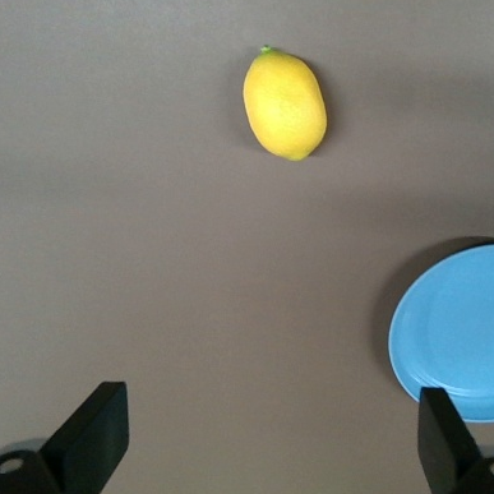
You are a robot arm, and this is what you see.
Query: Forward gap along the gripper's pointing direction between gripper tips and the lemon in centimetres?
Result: 22.8 cm
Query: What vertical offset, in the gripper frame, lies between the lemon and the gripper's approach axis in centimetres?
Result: up by 13.1 cm
